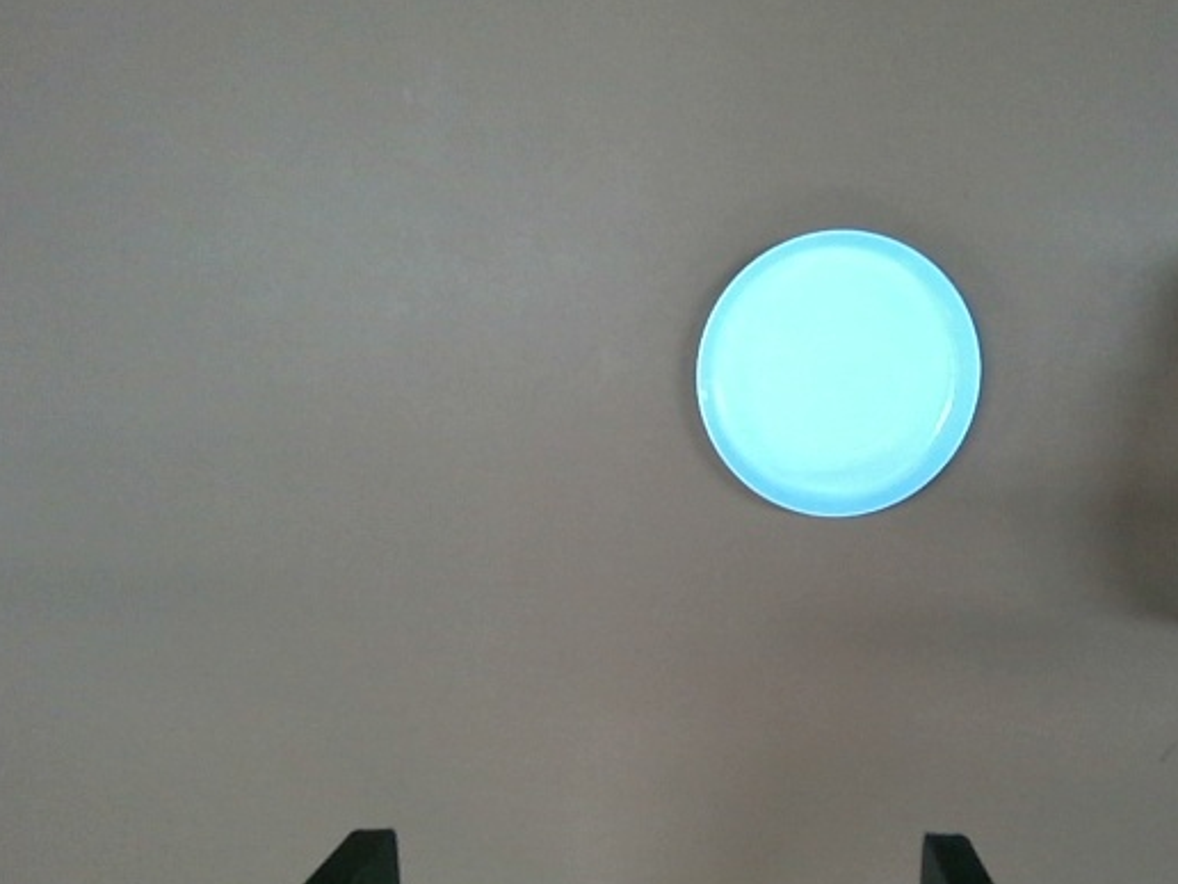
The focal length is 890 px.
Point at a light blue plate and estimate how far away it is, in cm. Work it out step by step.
Location: (836, 355)
Edge pixels: (837, 231), (837, 515)
Size in the image = 515 − 231 = 284 px
Actual size ≈ 18.3 cm
Distance from the camera = focal length × actual size / size in the image = 890 × 18.3 / 284 = 57.3 cm
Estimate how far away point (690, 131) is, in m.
0.566
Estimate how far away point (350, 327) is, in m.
0.602
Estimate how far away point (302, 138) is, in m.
0.576
